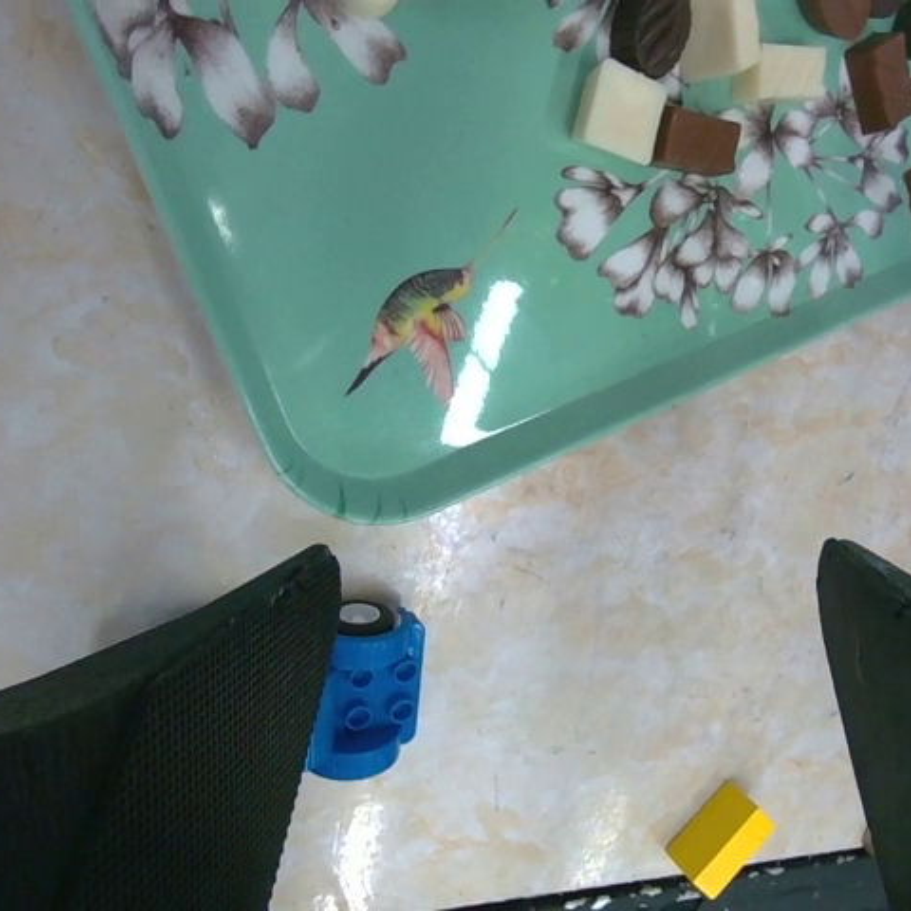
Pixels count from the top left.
1. Is the yellow block at (724, 834) down or up from the cream cube at (617, 109) as it appears in the image?
down
2. In terms of distance from the camera, is the cream cube at (617, 109) closer or farther than the yellow block at (724, 834)?
closer
3. The cream cube at (617, 109) narrower than 0.57 in?
nope
